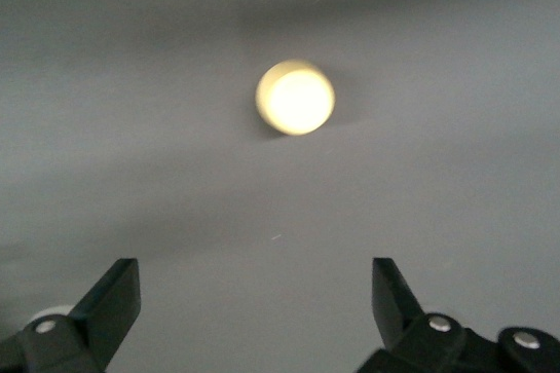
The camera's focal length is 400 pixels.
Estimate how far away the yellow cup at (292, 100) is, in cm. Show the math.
True span: about 7.0 cm
Endpoints: (268, 124), (321, 72)
Span in the image = sqrt((321 - 268)^2 + (124 - 72)^2) = 74 px
Depth = focal length * true span / span in the image = 400 * 7.0 / 74 = 37.8 cm
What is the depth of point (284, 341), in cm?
49.3
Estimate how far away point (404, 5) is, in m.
0.431
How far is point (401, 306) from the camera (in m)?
0.114
